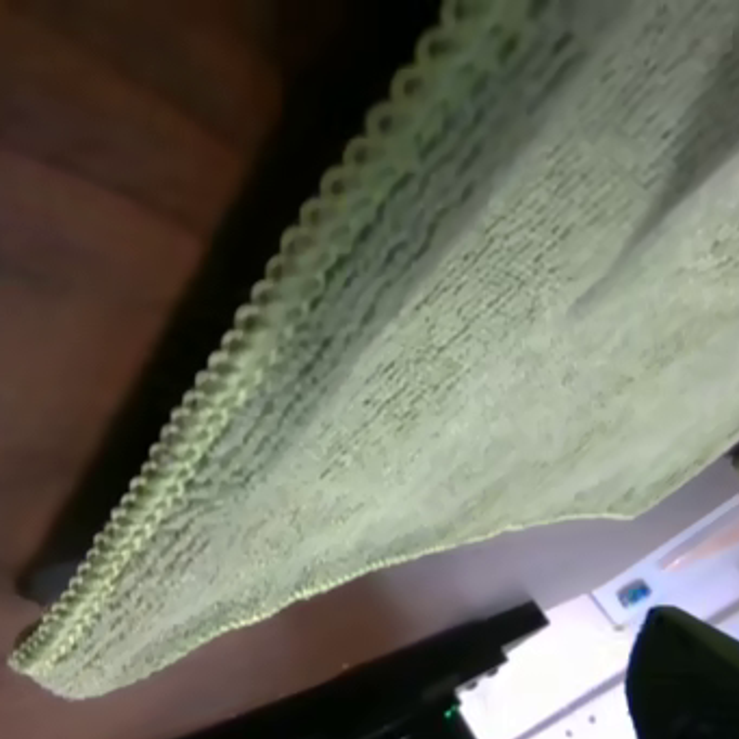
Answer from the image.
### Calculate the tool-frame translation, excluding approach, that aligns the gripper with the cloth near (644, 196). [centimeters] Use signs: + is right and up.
5, 5

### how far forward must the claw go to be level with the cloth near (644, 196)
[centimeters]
3

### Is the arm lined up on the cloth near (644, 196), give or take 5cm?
Nope.

